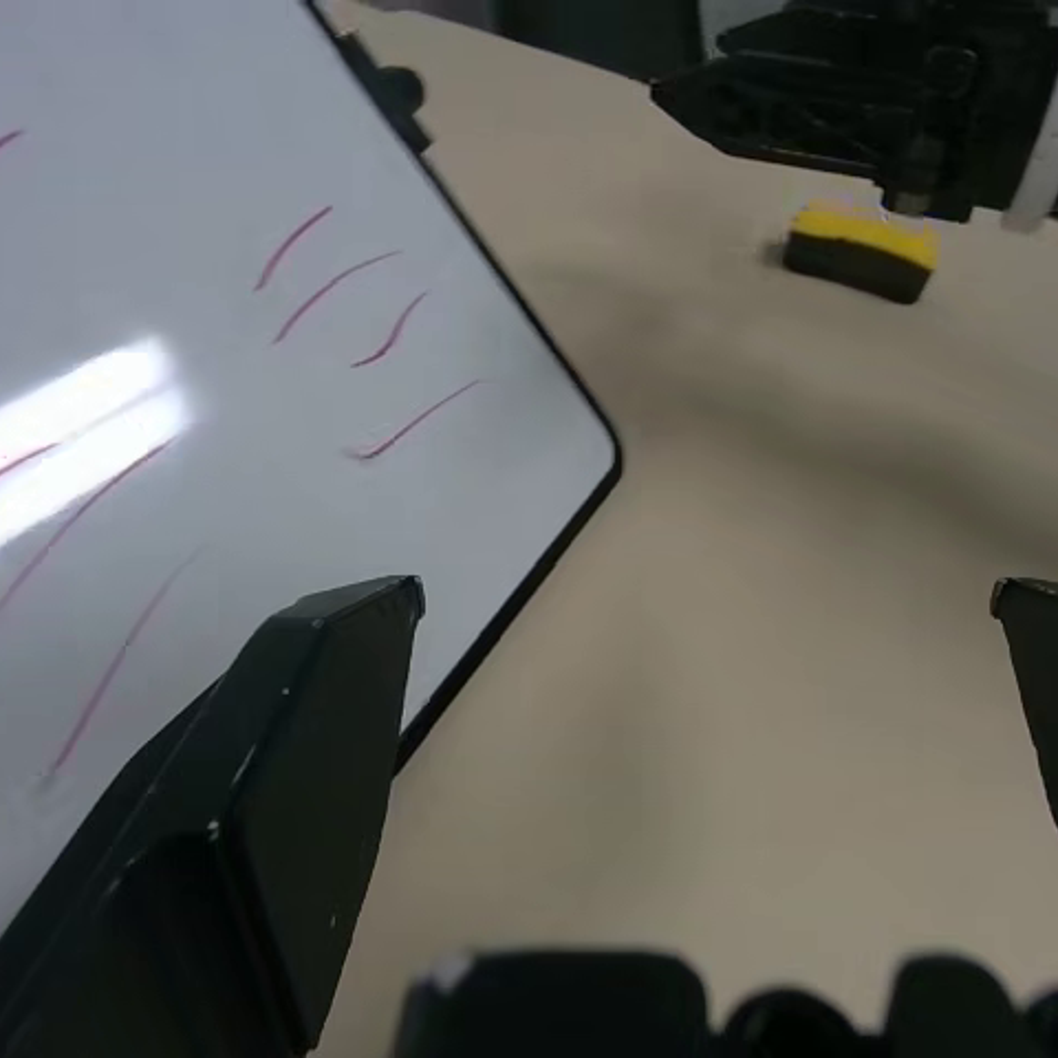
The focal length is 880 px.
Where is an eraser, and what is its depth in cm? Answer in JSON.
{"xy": [862, 247], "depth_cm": 42.7}
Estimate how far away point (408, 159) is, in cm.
25.9
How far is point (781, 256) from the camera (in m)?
0.454
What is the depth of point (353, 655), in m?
0.081
